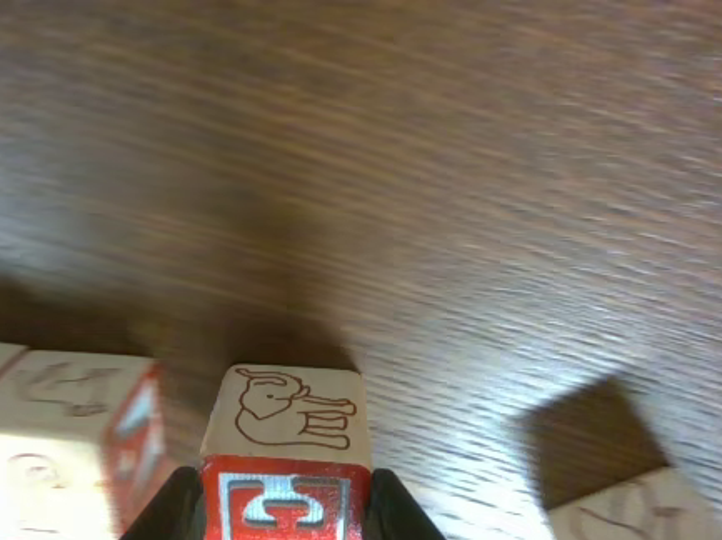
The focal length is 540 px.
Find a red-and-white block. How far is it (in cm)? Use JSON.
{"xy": [284, 447], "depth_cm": 9.0}
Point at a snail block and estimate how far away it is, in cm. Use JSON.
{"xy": [59, 435], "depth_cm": 9.9}
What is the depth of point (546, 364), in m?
0.112
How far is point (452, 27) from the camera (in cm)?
9.0
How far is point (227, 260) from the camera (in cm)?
11.1
